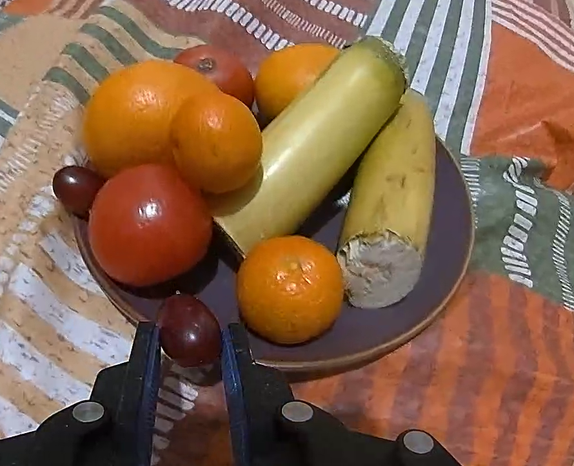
I need to know which is nearer the camera, the spot at (479, 309) or the tomato at (149, 226). Answer: the tomato at (149, 226)
I need to know which is nearer the camera, the brown plate at (453, 265) or the spot at (207, 354). Answer: the spot at (207, 354)
I need to know which is nearer the camera, the spot at (0, 139) or the dark grape at (75, 191). Answer: the dark grape at (75, 191)
I need to know which is nearer the camera, the spot at (247, 455) or the spot at (411, 256). Answer: the spot at (247, 455)
